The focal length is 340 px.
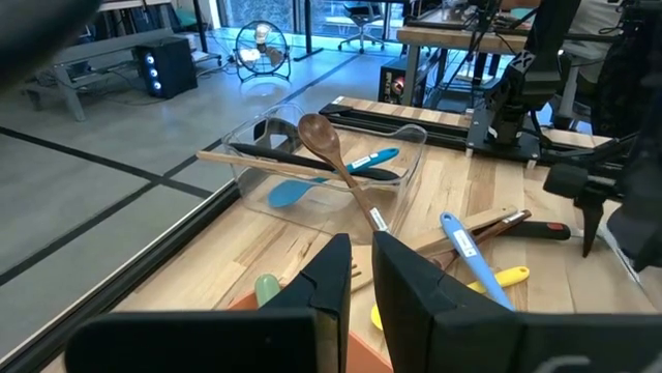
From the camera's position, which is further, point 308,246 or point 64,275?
point 64,275

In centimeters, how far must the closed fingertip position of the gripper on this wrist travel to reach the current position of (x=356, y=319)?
25.9

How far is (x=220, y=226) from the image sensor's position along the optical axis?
0.46 meters

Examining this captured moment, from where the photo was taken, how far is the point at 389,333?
0.277 feet

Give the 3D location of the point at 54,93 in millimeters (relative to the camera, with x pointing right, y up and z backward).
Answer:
(-2640, 907, -3134)

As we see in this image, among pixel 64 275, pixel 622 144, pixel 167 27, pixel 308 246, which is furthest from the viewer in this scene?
pixel 167 27

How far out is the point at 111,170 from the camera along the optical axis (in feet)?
7.21

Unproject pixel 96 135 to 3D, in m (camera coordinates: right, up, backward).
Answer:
(-1.877, 0.432, -2.633)

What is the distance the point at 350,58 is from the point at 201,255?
4.54 metres

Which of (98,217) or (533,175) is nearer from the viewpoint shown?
(533,175)

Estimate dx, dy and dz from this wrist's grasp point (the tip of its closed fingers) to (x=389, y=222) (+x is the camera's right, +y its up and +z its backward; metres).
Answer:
(0.068, -0.026, -0.358)

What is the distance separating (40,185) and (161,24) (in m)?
2.23

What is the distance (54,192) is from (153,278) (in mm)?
2167

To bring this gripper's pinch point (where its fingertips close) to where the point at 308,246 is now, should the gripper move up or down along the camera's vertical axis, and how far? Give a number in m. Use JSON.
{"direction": "down", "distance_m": 0.053}

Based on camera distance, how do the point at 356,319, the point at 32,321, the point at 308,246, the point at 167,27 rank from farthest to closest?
the point at 167,27 > the point at 32,321 > the point at 308,246 > the point at 356,319

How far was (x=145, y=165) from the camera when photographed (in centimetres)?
224.8

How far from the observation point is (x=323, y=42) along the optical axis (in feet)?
15.62

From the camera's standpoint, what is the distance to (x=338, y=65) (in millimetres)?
4237

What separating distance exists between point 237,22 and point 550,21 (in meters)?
5.24

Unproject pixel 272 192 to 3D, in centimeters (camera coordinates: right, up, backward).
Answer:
(-9.0, -0.4, -49.7)

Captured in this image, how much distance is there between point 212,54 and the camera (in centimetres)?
403.2

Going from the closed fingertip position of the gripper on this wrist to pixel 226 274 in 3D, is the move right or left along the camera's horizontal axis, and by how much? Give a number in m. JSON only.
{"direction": "left", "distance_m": 0.135}

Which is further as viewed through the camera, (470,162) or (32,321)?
(32,321)

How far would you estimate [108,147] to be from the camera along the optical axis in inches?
97.05

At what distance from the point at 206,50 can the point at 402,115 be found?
158.65 inches

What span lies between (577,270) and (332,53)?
482.3 cm

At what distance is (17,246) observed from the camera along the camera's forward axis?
5.280 feet
